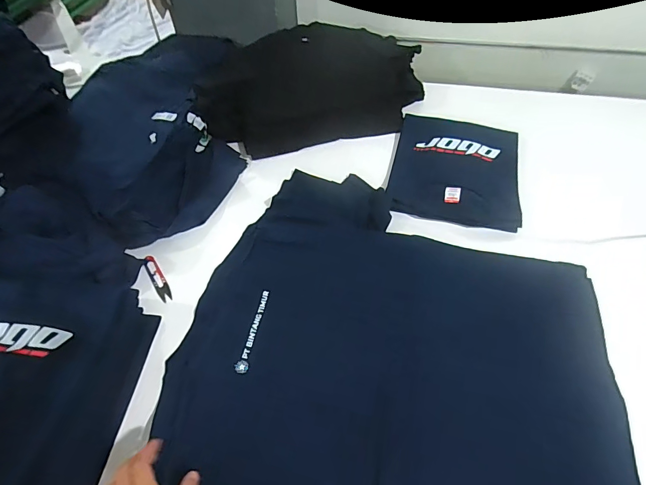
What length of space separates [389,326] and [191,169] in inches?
22.66

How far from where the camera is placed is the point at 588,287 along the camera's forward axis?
71.0cm

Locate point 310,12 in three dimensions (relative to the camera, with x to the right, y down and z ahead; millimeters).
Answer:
(-39, -727, 1191)

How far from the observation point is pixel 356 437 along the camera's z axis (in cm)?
60.7

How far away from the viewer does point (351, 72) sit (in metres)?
1.04

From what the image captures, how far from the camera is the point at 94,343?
592 millimetres

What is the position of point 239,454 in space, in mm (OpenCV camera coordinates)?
(-129, 327, 582)

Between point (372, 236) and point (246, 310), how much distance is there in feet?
0.96

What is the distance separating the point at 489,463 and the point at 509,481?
33mm

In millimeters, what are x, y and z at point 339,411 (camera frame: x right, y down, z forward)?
(27, 284, 630)

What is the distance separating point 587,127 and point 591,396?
0.85 metres

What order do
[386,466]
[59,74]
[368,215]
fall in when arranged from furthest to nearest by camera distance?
[59,74] → [368,215] → [386,466]

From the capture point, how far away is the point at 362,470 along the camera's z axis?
57.5 cm

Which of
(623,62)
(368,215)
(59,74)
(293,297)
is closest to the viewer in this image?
(293,297)

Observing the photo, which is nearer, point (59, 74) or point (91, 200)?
point (91, 200)

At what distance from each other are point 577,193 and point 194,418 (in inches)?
39.61

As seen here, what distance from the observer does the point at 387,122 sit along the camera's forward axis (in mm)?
1050

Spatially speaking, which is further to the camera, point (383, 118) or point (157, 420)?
point (383, 118)

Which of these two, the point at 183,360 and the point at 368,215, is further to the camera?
the point at 368,215

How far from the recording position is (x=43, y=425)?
517 millimetres

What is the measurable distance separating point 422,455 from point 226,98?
0.91 metres

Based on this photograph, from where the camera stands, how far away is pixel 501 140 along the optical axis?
92.6cm

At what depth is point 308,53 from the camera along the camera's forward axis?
3.332 ft
